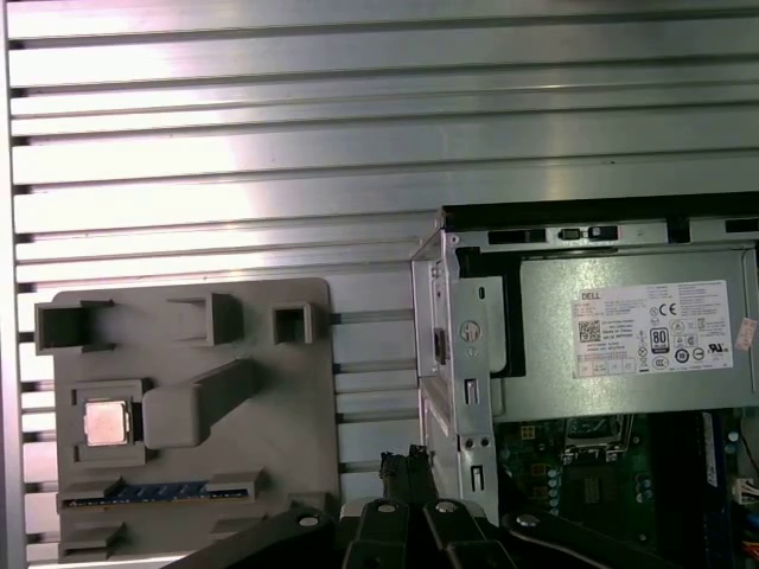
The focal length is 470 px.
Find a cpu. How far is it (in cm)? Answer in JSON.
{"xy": [108, 422], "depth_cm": 35.2}
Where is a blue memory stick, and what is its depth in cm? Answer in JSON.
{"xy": [160, 491], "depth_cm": 35.0}
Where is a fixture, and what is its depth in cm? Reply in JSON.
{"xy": [286, 451], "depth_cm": 36.8}
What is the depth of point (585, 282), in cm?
22.2
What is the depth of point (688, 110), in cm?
39.0
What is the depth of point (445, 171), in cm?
38.4
